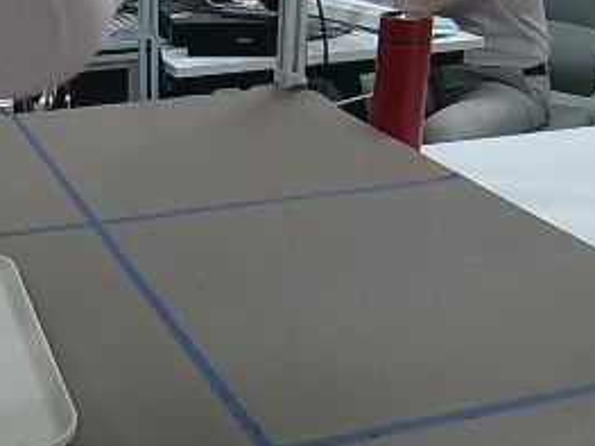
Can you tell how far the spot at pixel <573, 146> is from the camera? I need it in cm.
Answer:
160.2 centimetres from the camera.
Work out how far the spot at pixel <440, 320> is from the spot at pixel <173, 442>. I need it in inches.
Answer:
My estimate is 10.4 inches.
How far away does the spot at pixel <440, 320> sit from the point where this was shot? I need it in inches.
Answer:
I'd estimate 32.4 inches.
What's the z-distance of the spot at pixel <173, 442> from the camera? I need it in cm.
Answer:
I'd say 64.3 centimetres.
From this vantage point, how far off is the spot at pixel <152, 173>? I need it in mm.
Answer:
Roughly 1121 millimetres from the viewpoint.
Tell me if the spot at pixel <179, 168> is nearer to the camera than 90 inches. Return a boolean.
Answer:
True
